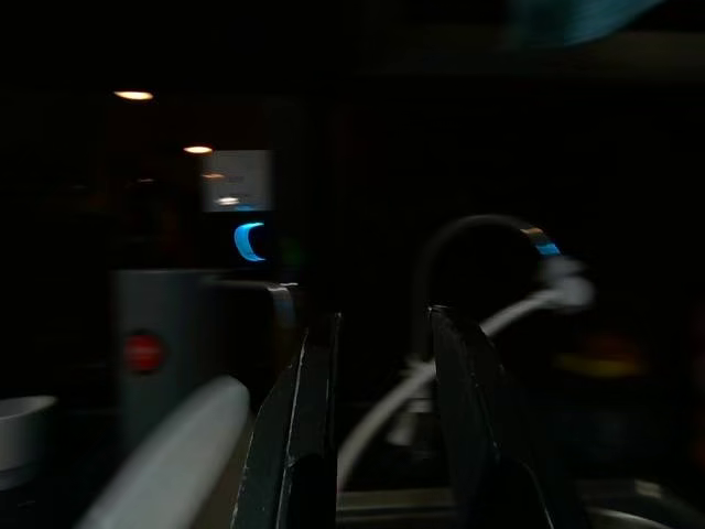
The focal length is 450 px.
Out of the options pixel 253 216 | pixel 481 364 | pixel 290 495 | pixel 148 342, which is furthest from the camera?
pixel 253 216

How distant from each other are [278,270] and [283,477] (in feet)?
1.627

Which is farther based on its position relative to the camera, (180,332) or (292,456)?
(180,332)

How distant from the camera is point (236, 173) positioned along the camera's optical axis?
22.50 inches

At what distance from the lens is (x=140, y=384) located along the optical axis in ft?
1.449

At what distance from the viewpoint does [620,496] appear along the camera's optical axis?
507mm

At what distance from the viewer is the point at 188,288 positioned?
0.440 m

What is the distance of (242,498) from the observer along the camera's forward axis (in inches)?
2.41

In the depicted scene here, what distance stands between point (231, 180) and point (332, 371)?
0.528 meters

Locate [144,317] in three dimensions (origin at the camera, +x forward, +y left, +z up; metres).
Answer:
(0.434, 0.203, -0.058)

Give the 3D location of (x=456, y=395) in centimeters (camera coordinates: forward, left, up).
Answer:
(8.3, -1.9, -2.6)

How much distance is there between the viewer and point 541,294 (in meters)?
0.456

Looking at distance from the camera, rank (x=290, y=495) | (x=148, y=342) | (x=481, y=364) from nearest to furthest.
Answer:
(x=290, y=495), (x=481, y=364), (x=148, y=342)

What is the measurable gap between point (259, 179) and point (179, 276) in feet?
0.615

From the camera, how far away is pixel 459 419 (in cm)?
8.0

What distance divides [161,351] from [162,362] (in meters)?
0.011

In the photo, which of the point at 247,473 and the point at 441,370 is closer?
the point at 247,473

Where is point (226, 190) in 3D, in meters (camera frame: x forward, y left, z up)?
(0.572, 0.162, 0.087)

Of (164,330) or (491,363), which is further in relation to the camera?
(164,330)

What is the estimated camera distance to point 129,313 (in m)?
0.436

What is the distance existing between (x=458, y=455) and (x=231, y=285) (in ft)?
1.260

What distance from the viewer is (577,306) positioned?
0.447 meters

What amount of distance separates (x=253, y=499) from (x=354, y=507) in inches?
20.08
